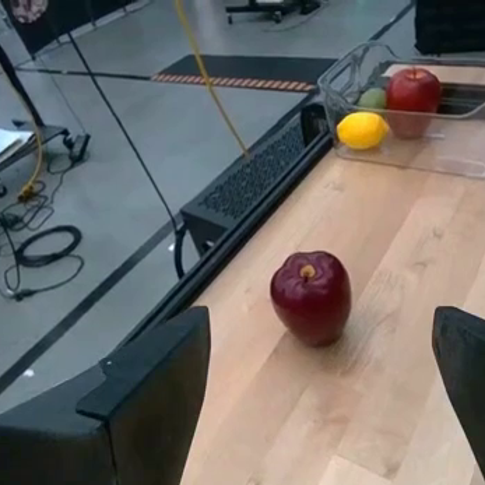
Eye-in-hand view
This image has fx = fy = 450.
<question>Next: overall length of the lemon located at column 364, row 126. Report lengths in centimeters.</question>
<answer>roughly 6.8 cm</answer>
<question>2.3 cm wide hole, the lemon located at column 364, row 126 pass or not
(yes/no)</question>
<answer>no</answer>
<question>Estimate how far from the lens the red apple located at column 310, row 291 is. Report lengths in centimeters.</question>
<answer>roughly 36.9 cm</answer>
